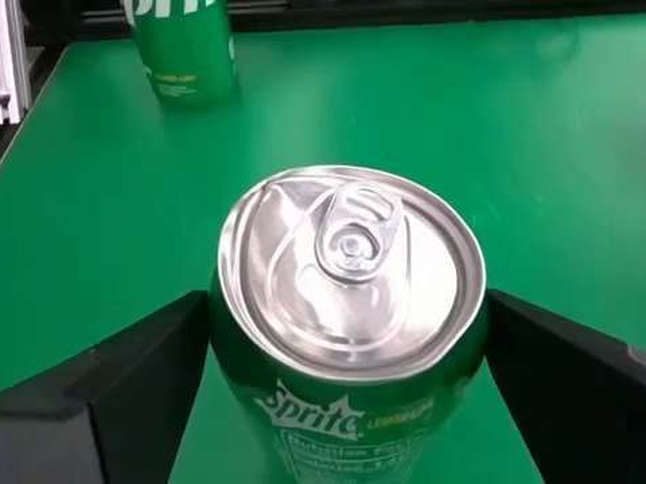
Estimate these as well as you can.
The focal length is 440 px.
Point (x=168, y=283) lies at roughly 21.6 cm from the camera.
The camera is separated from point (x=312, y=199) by 9.6 cm.
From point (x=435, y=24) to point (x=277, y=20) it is 13.2 cm.
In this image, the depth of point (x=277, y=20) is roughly 36.8 cm.
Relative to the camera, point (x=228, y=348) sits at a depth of 8.9 cm.
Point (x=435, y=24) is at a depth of 36.2 cm.
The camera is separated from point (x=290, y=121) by 28.9 cm.
